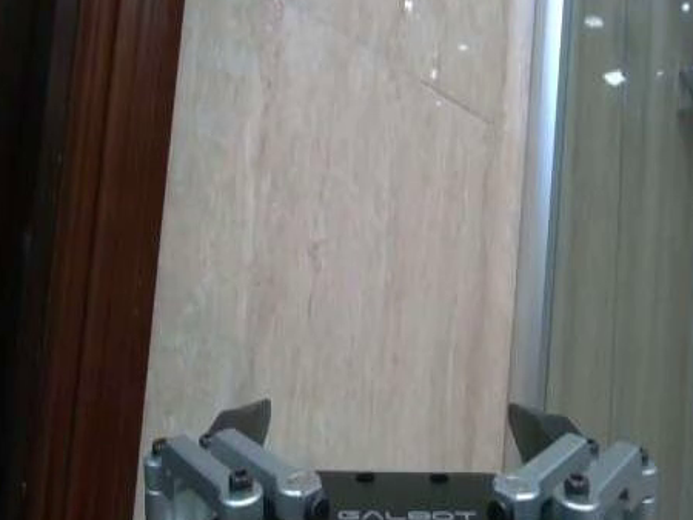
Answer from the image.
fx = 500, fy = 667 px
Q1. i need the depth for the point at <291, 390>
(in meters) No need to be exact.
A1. around 0.44 m

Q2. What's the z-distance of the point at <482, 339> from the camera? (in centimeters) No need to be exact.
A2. around 61 cm

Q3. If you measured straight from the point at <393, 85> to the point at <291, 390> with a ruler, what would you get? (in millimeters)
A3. around 248 mm

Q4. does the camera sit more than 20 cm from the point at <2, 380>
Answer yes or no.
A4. yes

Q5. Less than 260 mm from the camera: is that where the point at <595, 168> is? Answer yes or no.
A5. no

